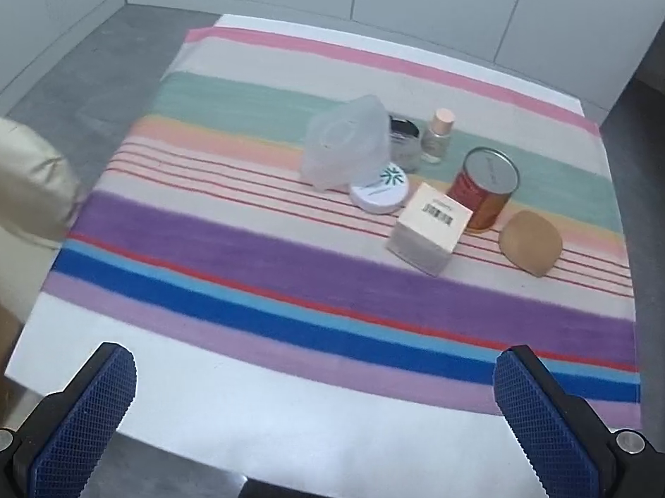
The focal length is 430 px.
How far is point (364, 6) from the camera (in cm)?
120.1
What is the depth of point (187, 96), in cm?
46.2
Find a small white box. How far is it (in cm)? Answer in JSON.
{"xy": [427, 230], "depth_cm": 33.3}
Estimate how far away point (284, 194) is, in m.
0.397
